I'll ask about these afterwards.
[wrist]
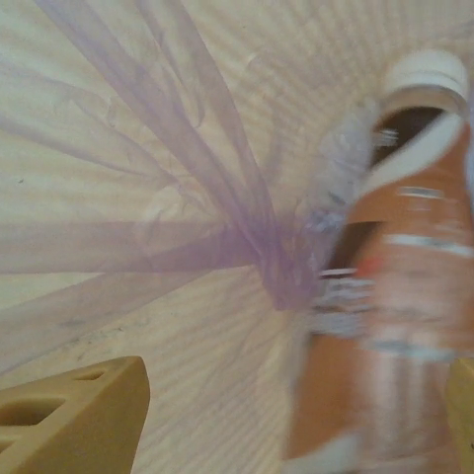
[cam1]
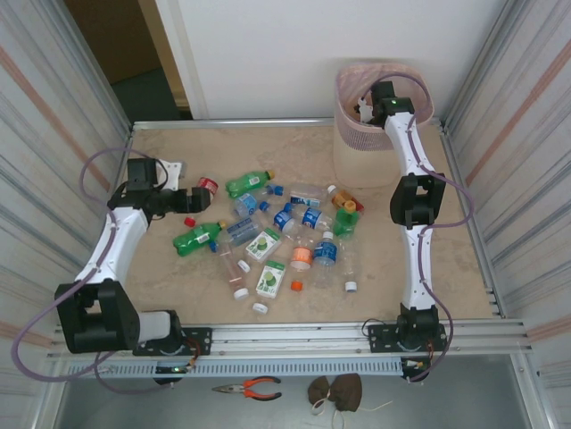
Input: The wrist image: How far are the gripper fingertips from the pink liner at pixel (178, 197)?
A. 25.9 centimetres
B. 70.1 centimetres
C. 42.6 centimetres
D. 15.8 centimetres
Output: D
